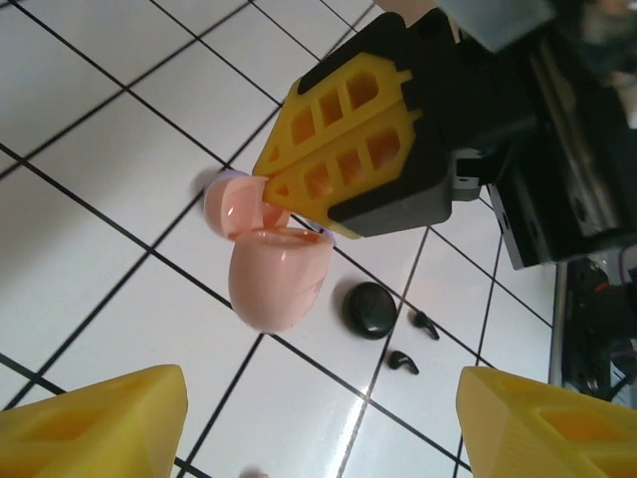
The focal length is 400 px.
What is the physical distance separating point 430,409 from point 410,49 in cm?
31.3

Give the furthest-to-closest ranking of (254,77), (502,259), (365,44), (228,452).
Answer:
(502,259) → (254,77) → (228,452) → (365,44)

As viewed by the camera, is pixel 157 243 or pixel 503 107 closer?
pixel 503 107

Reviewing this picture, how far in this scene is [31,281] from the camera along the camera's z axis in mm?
236

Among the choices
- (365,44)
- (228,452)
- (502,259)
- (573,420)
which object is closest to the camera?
(573,420)

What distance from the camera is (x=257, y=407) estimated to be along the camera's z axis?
270 mm

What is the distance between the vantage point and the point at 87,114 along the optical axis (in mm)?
294

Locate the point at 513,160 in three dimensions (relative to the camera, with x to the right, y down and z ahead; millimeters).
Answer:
(55, -22, 110)

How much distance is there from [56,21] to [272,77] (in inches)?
7.33

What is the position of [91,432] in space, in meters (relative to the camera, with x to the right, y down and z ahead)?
(-0.036, 0.030, 0.061)

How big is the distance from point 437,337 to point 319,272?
0.269 metres

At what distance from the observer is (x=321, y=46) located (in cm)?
46.1

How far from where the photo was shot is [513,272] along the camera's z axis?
0.465 m

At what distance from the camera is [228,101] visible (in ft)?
1.190

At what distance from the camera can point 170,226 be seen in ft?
0.954

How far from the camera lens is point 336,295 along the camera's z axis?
1.104 ft

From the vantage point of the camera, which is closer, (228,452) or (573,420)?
(573,420)

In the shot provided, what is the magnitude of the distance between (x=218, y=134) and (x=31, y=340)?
0.206 m

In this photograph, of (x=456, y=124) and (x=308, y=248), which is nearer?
(x=456, y=124)

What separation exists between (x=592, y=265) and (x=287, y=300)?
0.575 metres

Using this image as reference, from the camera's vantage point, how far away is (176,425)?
8.9cm

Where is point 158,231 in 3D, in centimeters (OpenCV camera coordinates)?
(-11.5, -0.7, 28.5)
